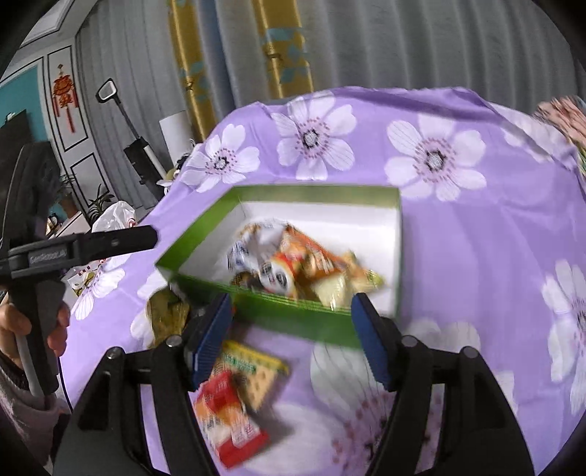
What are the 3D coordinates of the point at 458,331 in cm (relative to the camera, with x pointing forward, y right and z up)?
(17.0, 16.8, -9.4)

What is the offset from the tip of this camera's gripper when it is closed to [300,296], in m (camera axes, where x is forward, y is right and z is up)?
(0.064, 0.005, -0.013)

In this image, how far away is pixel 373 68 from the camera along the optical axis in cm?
66.4

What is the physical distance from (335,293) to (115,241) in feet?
0.620

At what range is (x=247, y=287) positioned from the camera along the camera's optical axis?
8.05 inches

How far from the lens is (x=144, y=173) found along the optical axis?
1132 millimetres

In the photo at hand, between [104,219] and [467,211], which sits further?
[104,219]

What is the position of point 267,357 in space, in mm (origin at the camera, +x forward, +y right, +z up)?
(186, -25, -108)

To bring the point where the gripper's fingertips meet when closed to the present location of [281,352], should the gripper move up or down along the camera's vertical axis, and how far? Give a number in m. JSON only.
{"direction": "down", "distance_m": 0.076}

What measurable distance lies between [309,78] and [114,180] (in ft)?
6.911

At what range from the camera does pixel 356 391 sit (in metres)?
0.157

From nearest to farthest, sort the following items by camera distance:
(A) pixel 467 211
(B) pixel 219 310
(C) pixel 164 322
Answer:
(B) pixel 219 310 → (C) pixel 164 322 → (A) pixel 467 211

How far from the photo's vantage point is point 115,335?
0.762 ft

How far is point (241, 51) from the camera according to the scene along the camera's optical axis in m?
0.758

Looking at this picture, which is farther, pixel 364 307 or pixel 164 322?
pixel 164 322

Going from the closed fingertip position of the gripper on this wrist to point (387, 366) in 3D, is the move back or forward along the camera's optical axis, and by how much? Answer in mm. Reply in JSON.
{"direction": "back", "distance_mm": 66}

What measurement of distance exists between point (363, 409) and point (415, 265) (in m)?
0.184

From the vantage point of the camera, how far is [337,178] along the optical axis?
1.715 feet

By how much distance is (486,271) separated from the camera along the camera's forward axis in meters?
0.208

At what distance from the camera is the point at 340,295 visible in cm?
20.3

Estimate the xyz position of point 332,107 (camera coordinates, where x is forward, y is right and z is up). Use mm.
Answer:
(470, 91, 319)

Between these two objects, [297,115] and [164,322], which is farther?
[297,115]

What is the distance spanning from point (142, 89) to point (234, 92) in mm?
819

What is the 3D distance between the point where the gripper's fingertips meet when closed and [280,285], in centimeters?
6.6

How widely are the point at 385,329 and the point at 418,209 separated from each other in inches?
13.05

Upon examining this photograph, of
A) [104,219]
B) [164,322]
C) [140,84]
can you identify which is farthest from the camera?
[140,84]

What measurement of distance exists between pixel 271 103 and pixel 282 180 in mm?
264
